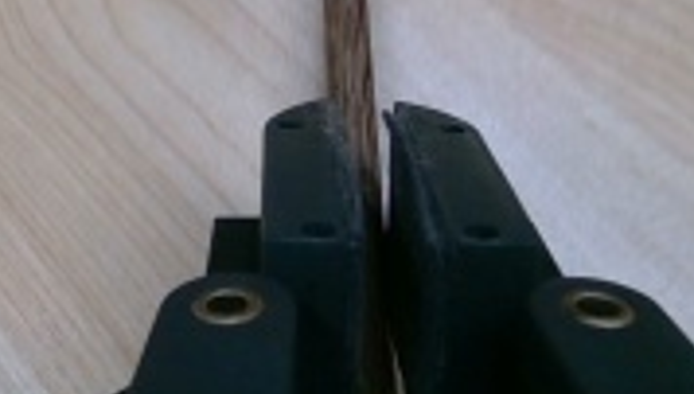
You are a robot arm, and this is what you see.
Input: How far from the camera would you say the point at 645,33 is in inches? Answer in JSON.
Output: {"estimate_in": 5.5}
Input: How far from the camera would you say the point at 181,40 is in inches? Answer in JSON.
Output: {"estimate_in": 5.3}
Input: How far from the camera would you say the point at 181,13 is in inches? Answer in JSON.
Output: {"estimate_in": 5.4}
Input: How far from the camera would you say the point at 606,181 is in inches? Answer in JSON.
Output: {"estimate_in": 5.0}
